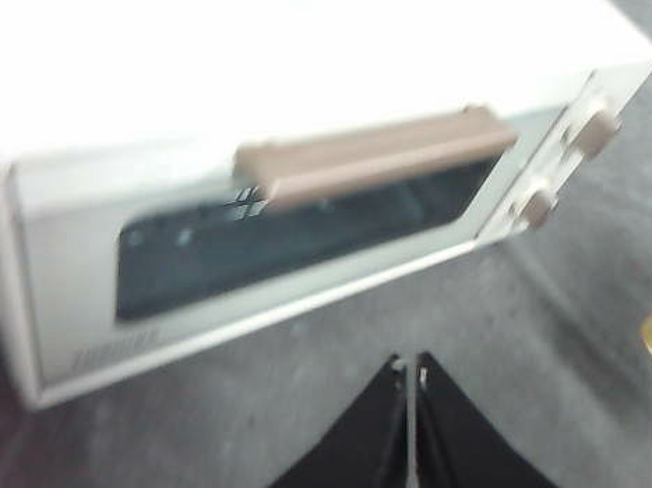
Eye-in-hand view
the handle at (373, 154) gripper-relative location (centimetres; use signs: + is right and up and forward): (-1.6, 0.5, 14.5)
